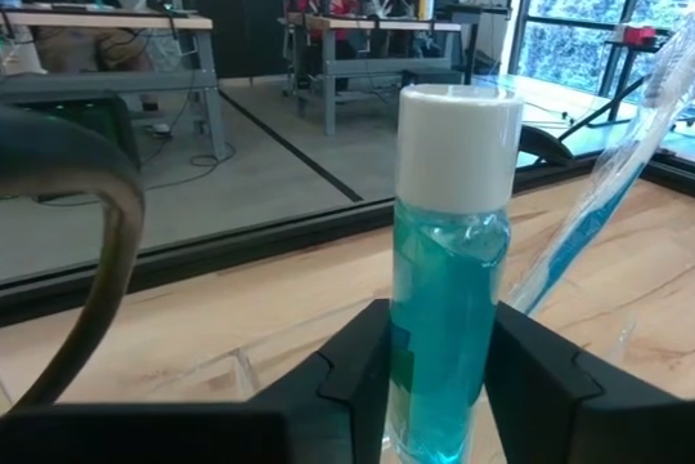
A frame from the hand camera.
The left-right offset of the wrapped blue toothbrush at (602, 205) with respect to the end effector is 6 cm to the right.
Counting only the direction the gripper points, the wrapped blue toothbrush at (602, 205) is ahead of the jaw tips by 4 cm.
To face the wrapped blue toothbrush at (602, 205) head-on, the arm should shift in its camera frame up.
Measured at the fingertips, my distance to the small blue tube at (451, 321) is 3 cm.
